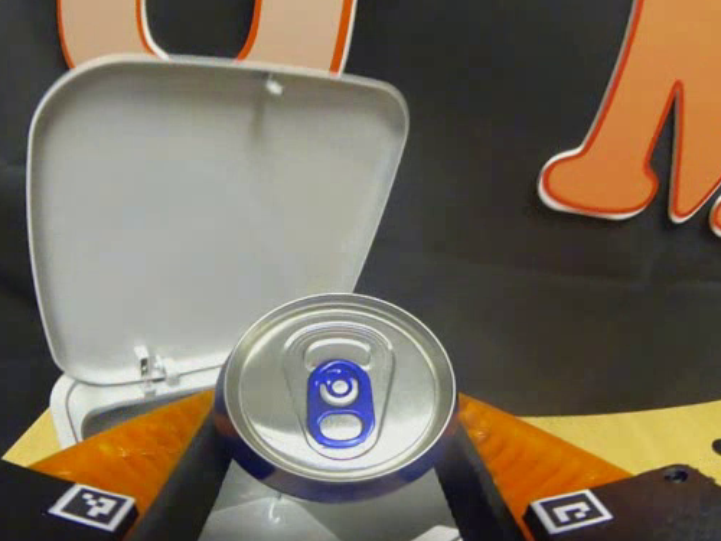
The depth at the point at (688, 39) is 264 mm.
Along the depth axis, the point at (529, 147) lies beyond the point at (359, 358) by 216 mm.
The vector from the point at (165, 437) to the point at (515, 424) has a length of 93 mm.
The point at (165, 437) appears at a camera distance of 107 mm.
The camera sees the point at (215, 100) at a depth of 186 mm.
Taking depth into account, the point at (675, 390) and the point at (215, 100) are 787 mm apart.
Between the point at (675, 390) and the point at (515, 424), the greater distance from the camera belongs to the point at (675, 390).
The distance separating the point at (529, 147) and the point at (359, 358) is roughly 288 mm.
